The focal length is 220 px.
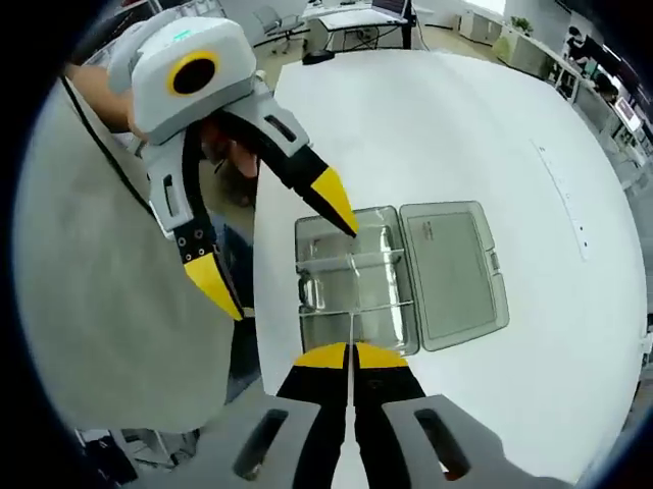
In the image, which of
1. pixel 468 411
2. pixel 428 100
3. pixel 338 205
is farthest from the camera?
pixel 428 100

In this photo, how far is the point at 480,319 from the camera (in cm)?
20.4

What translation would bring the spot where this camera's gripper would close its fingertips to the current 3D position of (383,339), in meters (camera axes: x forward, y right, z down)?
(0.103, 0.035, 0.050)

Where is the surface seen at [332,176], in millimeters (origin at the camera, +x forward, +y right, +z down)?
(132, -7, -46)

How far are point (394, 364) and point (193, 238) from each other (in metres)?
0.124

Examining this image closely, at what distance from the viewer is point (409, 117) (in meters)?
0.337

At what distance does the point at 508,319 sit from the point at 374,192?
0.245m

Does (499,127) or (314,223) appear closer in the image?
(314,223)

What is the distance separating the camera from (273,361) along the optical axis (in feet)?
0.779

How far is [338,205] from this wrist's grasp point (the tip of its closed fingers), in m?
0.084

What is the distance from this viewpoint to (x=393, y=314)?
0.240 m

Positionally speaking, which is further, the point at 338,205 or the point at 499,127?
the point at 499,127

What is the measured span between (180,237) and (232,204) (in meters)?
1.199

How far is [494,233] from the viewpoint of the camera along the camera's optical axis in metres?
0.252

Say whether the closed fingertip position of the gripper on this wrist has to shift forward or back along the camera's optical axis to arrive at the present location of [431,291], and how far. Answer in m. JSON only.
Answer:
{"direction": "forward", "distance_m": 0.098}

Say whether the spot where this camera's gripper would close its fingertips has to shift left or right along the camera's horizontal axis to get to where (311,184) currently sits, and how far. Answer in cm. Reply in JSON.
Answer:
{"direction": "left", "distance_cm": 3.0}

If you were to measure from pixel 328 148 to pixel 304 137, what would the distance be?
0.759 ft

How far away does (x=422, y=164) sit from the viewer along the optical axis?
0.981ft

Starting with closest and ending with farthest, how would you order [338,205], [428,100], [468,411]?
[338,205] → [468,411] → [428,100]

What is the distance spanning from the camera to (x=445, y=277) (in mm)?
230

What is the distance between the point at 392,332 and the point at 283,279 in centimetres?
15.1

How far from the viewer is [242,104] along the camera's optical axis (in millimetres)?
105

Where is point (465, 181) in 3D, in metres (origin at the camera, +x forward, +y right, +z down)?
(0.282, 0.189, -0.103)

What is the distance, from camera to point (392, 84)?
15.04 inches

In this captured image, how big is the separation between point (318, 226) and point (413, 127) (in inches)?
9.97

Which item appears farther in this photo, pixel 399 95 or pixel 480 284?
pixel 399 95

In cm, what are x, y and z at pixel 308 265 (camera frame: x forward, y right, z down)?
(22.8, -3.6, 1.8)
